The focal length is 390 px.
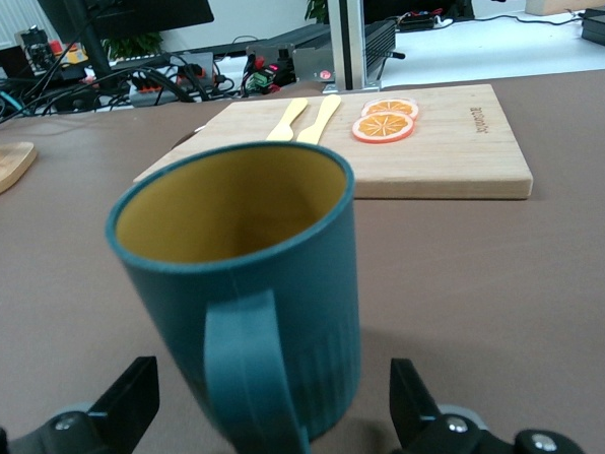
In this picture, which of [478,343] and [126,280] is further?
[126,280]

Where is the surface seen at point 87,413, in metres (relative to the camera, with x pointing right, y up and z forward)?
(-0.064, -0.055, 0.114)

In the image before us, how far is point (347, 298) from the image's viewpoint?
0.423 ft

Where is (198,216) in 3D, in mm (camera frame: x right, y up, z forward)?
(-44, 4, 165)

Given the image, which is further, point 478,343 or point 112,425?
point 478,343

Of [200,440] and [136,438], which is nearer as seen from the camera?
[136,438]

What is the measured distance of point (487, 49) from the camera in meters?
0.722

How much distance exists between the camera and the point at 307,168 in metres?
0.156

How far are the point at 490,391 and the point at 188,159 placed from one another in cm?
15.6

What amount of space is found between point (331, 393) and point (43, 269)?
24.8 cm

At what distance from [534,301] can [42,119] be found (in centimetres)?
84.8

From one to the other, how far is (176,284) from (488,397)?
0.134m

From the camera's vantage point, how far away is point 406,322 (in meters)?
0.198

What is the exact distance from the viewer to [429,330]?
19.2 cm

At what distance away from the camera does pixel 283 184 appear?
166 millimetres

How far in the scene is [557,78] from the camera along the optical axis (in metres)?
0.488

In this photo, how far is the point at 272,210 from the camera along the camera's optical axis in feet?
0.569

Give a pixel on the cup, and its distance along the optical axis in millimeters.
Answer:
[237,278], 99 millimeters
